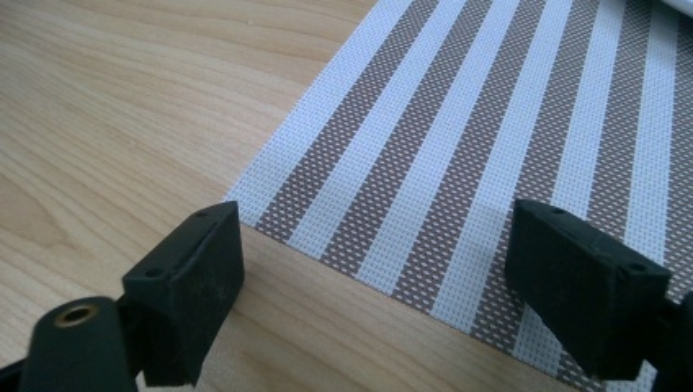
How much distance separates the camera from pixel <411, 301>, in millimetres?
~98 mm
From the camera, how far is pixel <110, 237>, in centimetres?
~10.6 cm
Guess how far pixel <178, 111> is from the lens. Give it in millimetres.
~131 mm
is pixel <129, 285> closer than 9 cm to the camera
Yes
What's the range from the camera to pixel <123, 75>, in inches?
~5.5 in
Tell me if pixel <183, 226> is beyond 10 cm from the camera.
No
